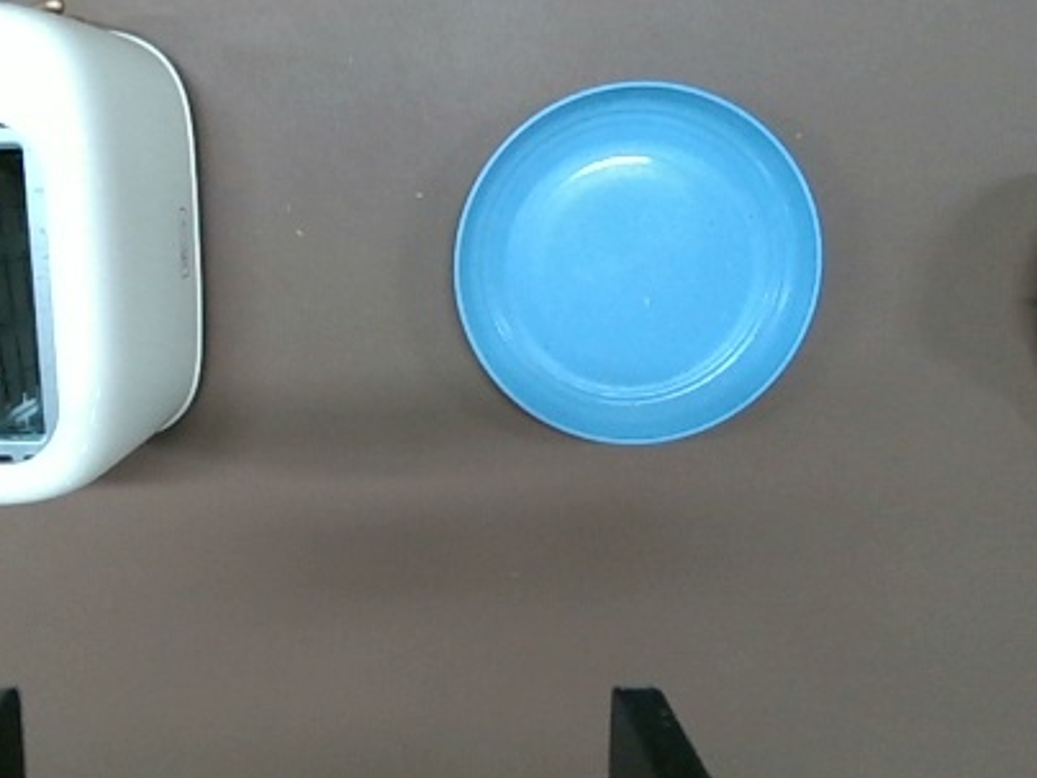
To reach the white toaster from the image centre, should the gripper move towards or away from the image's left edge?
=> Towards.
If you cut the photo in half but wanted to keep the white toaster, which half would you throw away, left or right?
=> Right.
